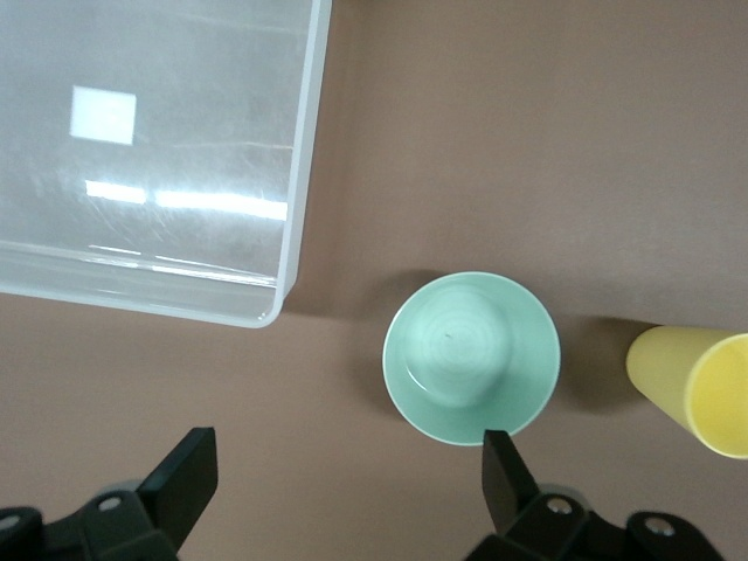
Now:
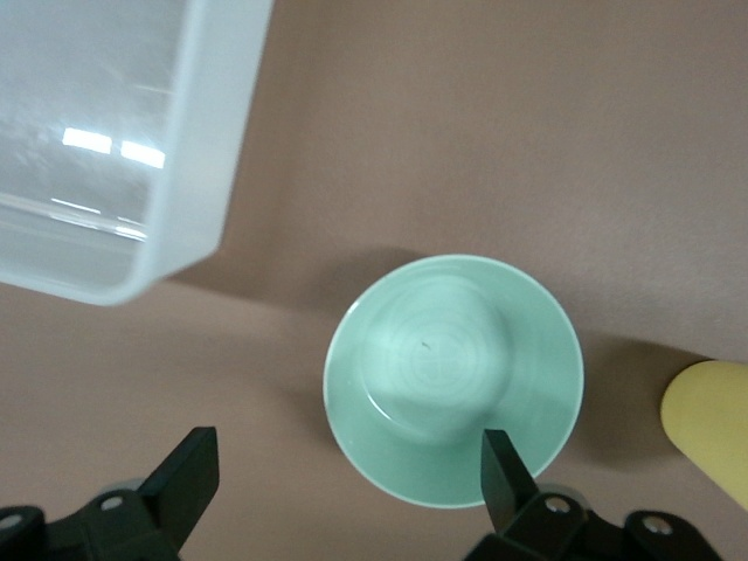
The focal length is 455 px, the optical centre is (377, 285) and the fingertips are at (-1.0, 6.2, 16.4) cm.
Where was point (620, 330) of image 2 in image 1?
[588, 310]
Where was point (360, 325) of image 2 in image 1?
[401, 327]
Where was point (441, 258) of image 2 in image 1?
[454, 275]
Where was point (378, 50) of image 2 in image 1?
[393, 133]
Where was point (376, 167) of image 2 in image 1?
[401, 214]
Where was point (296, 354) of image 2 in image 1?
[357, 352]
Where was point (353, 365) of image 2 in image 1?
[399, 355]
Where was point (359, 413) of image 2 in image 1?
[406, 388]
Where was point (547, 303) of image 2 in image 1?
[532, 301]
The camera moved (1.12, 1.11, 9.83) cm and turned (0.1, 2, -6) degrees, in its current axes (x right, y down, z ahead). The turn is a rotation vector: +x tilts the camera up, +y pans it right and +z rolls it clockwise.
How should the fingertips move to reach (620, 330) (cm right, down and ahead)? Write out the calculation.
In image 1: (588, 310)
Lens distortion: small
With the camera's turn undone = (588, 310) rotated by (-0.1, -2, 6) degrees = (565, 331)
Parallax in x = 565 - 620 = -55 px
Pixels from centre = 565 - 377 = 188 px
Depth = (focal length · move right - pixels from centre · move ahead) / parallax = (455 · 1.12 - 188 · 9.83) / (-55) = (509.6 - 1848.04) / (-55) = -1338.44 / (-55) = 24.3 cm
Right of the camera = (x - centre x) · depth / focal length = (620 - 377) · 24.3 / 455 = 13.0 cm
Down from the camera = (y - centre y) · depth / focal length = (330 - 285) · 24.3 / 455 = 2.4 cm
Offset = (right, down, depth) - fingertips = (13.0, 2.4, 24.3) - (-1.0, 6.2, 16.4) = (14.0, -3.8, 7.9) cm
Between the fingers? no
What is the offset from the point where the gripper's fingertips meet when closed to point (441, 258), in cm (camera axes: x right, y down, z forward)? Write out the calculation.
In image 1: (454, 275)
Lens distortion: small
With the camera's turn undone = (454, 275) rotated by (-0.1, -2, 6) degrees = (438, 283)
Parallax in y = 283 - 258 = 25 px
Pixels from centre = 283 - 285 = -2 px
Depth = (focal length · move down - pixels from centre · move ahead) / parallax = (455 · 1.11 - (-2) · 9.83) / 25 = (505.05 - (-19.66)) / 25 = 524.71 / 25 = 21.0 cm
Right of the camera = (x - centre x) · depth / focal length = (441 - 377) · 21.0 / 455 = 3.0 cm
Down from the camera = (y - centre y) · depth / focal length = (258 - 285) · 21.0 / 455 = -1.2 cm
Offset = (right, down, depth) - fingertips = (3.0, -1.2, 21.0) - (-1.0, 6.2, 16.4) = (4.0, -7.4, 4.6) cm
Between the fingers? no
